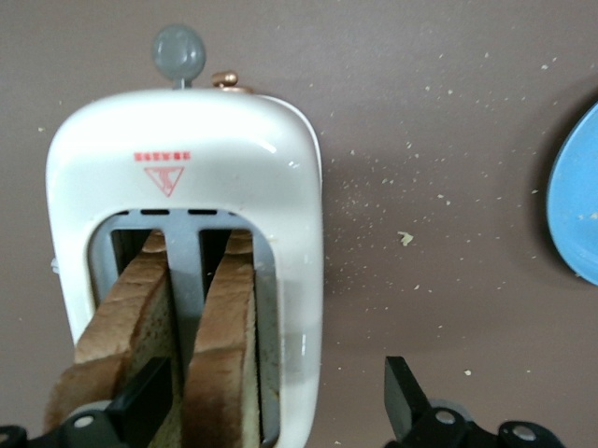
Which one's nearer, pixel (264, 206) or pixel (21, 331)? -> pixel (264, 206)
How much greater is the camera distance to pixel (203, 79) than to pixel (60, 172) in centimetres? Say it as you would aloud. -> fourteen centimetres
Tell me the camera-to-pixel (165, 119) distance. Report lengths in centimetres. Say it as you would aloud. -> fifteen centimetres
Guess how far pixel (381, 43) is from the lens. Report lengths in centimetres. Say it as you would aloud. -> twenty-eight centimetres
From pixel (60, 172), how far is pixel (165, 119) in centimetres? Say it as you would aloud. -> five centimetres
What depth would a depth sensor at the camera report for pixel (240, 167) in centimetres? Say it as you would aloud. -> fifteen centimetres
